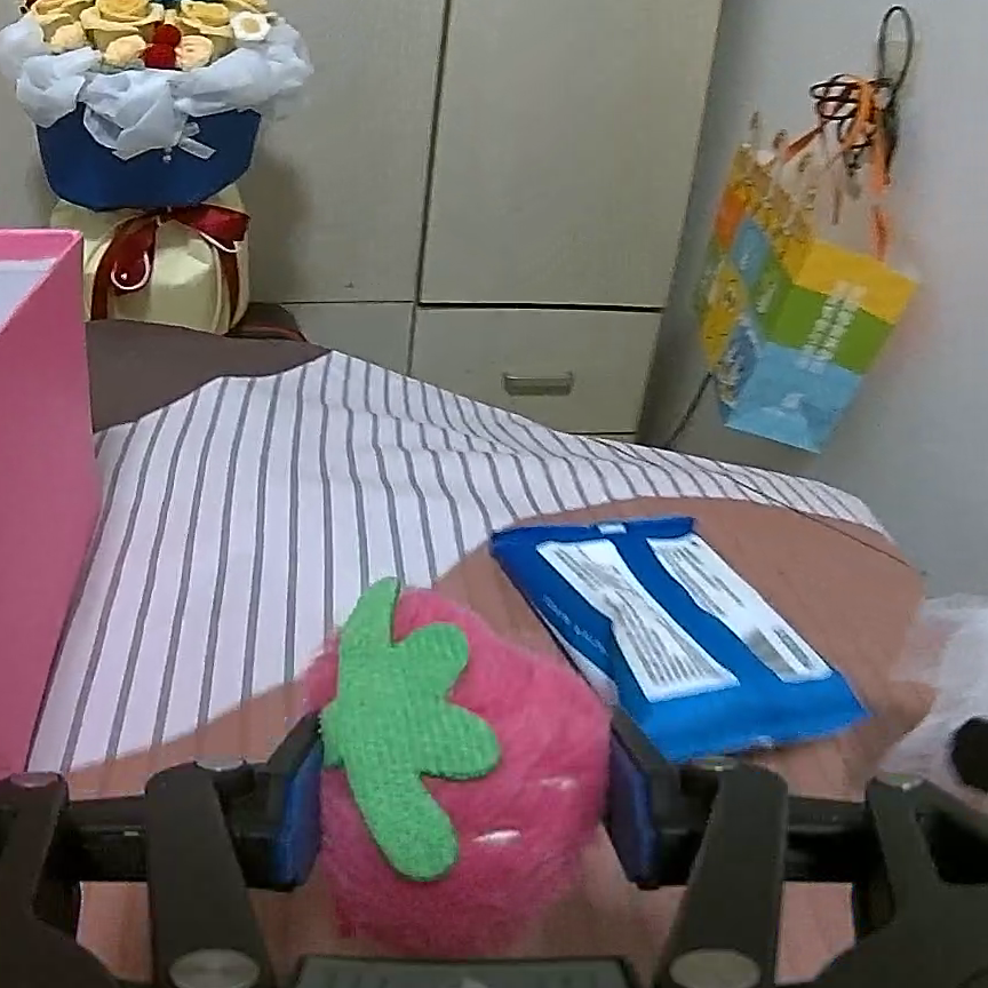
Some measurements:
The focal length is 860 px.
Operator: Camera-wise, the blue wipes pack seen at (667, 631) or the colourful paper bag seen at (803, 334), which is closer?
Robot: The blue wipes pack
Operator: Measure the width of the pink plush strawberry seen at (517, 828) from the image.
Robot: 4.5 cm
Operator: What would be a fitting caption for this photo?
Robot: A gripper holds a fuzzy pink strawberry toy in a room with striped fabric and a blue packet.
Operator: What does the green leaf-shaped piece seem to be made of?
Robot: It seems to be made of felt or a similar soft fabric.
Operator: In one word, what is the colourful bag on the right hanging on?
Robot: Wall
